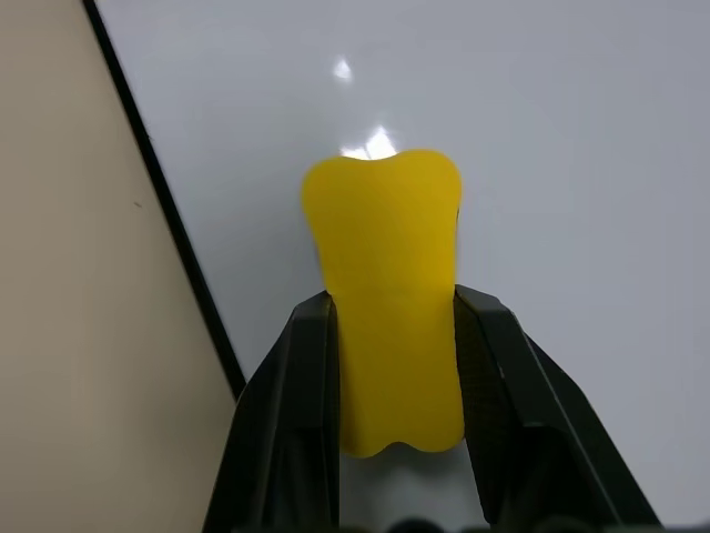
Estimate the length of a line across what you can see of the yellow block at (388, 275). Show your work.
Real size ~ 6.0 cm
Edges: (378, 160), (403, 441)
Apparent size = sqrt((403 - 378)**2 + (441 - 160)**2) = 282 px
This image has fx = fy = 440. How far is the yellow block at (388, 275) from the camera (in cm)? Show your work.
Distance = focal length * real size / apparent size = 440 * 6.0 / 282 = 9.4 cm
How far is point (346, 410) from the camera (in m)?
0.09
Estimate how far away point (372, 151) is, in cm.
12.1
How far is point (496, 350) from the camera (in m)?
0.07
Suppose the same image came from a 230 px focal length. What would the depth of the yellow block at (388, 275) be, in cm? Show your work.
Distance = focal length * real size / apparent size = 230 * 6.0 / 282 = 4.9 cm
